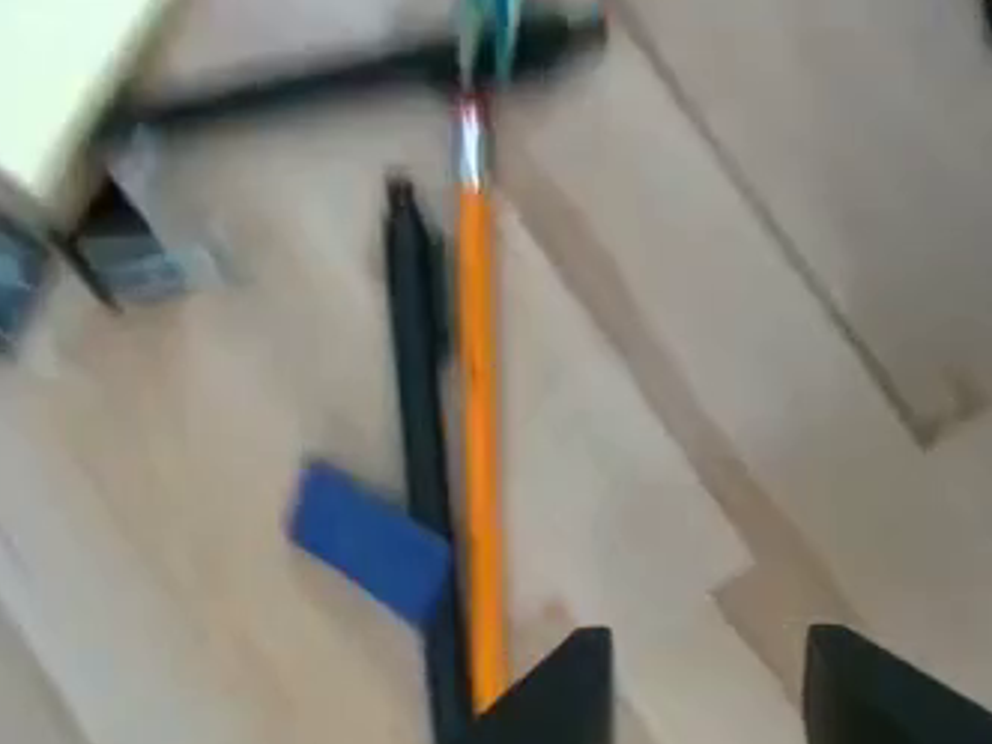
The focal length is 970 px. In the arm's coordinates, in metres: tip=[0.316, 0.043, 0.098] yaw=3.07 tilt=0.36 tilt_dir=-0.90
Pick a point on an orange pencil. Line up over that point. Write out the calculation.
Orange pencil: pixel (479, 398)
Where the gripper would land: (805, 551)
Gap right in the picture ≈ -0.075 m
Gap up in the picture ≈ 0.034 m
Picture right, in the arm's axes = (cos(yaw), sin(yaw)) = (cos(3.07), sin(3.07)) = (-0.997, 0.072)
Picture up, in the arm's axes = (-sin(yaw), cos(yaw)) = (-0.072, -0.997)
Move = gap right · picture right + gap up · picture up = -0.075 · (-0.997, 0.072) + 0.034 · (-0.072, -0.997) = (0.072, -0.039) m
New position = tip + move = (0.316, 0.043) + (0.072, -0.039) = (0.388, 0.004) m
Distance to move = √(0.072² + (-0.039)²) = 0.082 m
Already lined up (within 0.02 m)? 0.082 ≥ 0.02, so no
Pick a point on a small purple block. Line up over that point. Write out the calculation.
Small purple block: pixel (369, 548)
Where the gripper would land: (805, 551)
Gap right in the picture ≈ -0.098 m
Gap up in the picture ≈ -0.001 m
Picture right, in the arm's axes = (cos(yaw), sin(yaw)) = (cos(3.07), sin(3.07)) = (-0.997, 0.072)
Picture up, in the arm's axes = (-sin(yaw), cos(yaw)) = (-0.072, -0.997)
Move = gap right · picture right + gap up · picture up = -0.098 · (-0.997, 0.072) + (-0.001) · (-0.072, -0.997) = (0.098, -0.006) m
New position = tip + move = (0.316, 0.043) + (0.098, -0.006) = (0.414, 0.037) m
Distance to move = √(0.098² + (-0.006)²) = 0.098 m
Already lined up (within 0.02 m)? 0.098 ≥ 0.02, so no
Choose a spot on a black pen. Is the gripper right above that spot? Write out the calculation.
Black pen: pixel (410, 369)
Where the gripper would land: (805, 551)
Gap right in the picture ≈ -0.090 m
Gap up in the picture ≈ 0.041 m
Picture right, in the arm's axes = (cos(yaw), sin(yaw)) = (cos(3.07), sin(3.07)) = (-0.997, 0.072)
Picture up, in the arm's axes = (-sin(yaw), cos(yaw)) = (-0.072, -0.997)
Move = gap right · picture right + gap up · picture up = -0.090 · (-0.997, 0.072) + 0.041 · (-0.072, -0.997) = (0.087, -0.047) m
New position = tip + move = (0.316, 0.043) + (0.087, -0.047) = (0.403, -0.004) m
Distance to move = √(0.087² + (-0.047)²) = 0.099 m
Lined up (within 0.02 m)? 0.099 ≥ 0.02, so no
